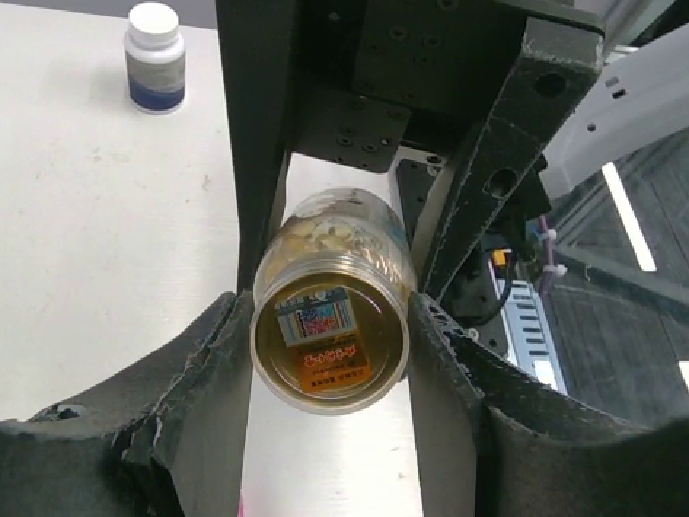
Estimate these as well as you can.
### How far does the small white bottle at (158, 57) lie from the point of view of this shot? Answer in mm. Format: JSON
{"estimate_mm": 459}

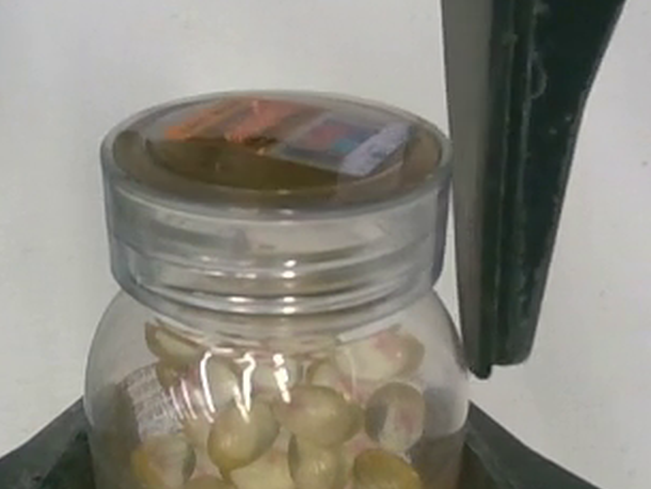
### How far does the pill bottle at (276, 426) lie from the point of view of this shot? Answer in mm. Format: JSON
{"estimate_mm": 90}

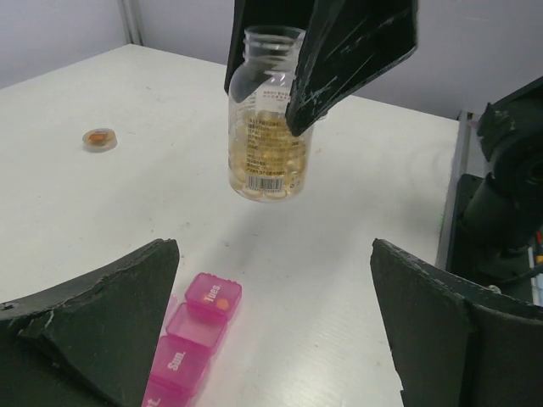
### How far does the surface at (335, 87) lie from the point of view of this shot? Answer in mm. Format: JSON
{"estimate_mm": 167}

